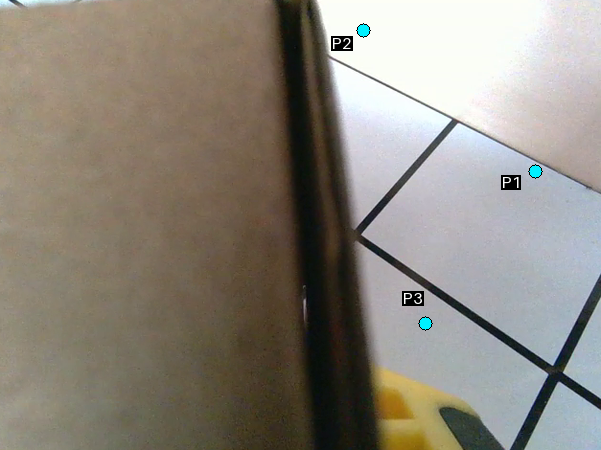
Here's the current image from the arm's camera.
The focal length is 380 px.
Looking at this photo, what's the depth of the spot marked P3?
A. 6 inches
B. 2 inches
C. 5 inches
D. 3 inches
A
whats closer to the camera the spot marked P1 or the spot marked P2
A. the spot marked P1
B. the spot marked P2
A
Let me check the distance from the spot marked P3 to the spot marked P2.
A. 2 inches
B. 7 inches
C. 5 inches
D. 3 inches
B
